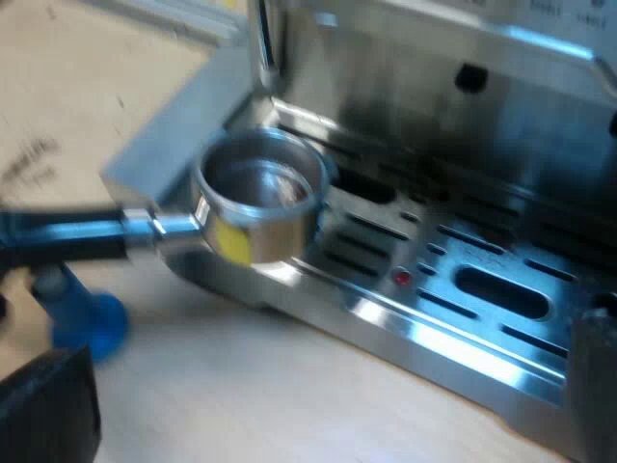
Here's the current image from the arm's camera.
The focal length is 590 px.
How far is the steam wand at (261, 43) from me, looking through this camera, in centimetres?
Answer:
38.5 cm
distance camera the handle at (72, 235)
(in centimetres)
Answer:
25.1 cm
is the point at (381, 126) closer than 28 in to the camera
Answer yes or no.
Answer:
Yes
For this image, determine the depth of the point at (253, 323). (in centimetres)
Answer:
39.9 cm
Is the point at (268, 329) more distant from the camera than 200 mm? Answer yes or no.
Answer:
Yes
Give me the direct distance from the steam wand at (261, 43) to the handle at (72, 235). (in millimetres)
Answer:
196 mm
